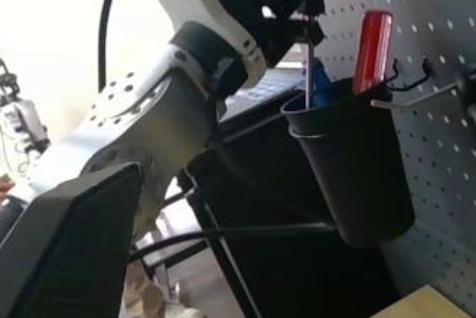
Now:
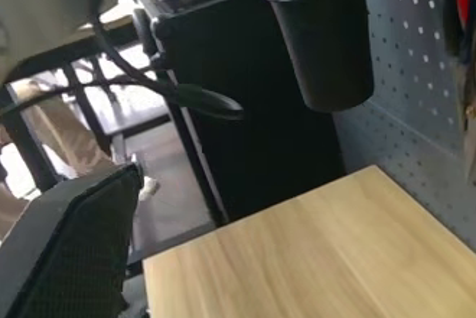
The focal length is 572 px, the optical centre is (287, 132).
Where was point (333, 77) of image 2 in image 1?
[373, 207]
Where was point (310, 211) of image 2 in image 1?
out of view
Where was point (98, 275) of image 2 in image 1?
on the gripper
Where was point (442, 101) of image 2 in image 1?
out of view
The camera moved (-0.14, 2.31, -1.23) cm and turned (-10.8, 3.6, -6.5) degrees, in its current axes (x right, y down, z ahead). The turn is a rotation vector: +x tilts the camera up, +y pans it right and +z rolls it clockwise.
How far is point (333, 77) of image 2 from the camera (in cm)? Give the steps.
In image 1: (373, 207)
Lens distortion: small
Corrected for the turn = (373, 207) rotated by (10.8, -3.6, 6.5) degrees = (333, 106)
Disparity in y = 106 − 77 = 29 px
Pixels from centre = 106 − 132 = -26 px
Depth = (focal length × move down − pixels from centre × move ahead) / disparity = (572 × 2.31 − (-26) × (-1.23)) / 29 = (1321.32 − 31.98) / 29 = 1289.34 / 29 = 44.5 cm
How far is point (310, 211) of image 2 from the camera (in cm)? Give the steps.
In image 1: out of view, so can't triangulate
Estimated depth ≈ 61.5 cm
